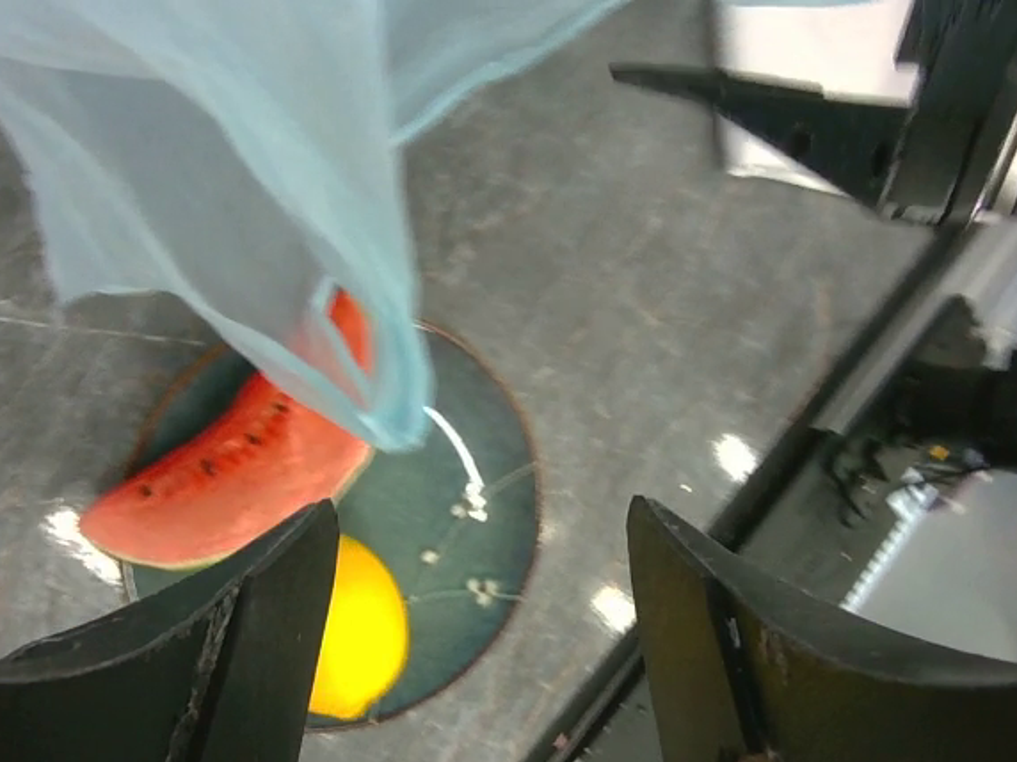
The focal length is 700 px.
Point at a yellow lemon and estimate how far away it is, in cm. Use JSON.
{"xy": [365, 640], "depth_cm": 31.0}
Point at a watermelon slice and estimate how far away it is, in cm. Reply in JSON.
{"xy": [271, 457], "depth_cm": 30.3}
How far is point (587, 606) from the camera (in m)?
0.441
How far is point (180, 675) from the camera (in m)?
0.075
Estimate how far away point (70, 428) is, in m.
0.311
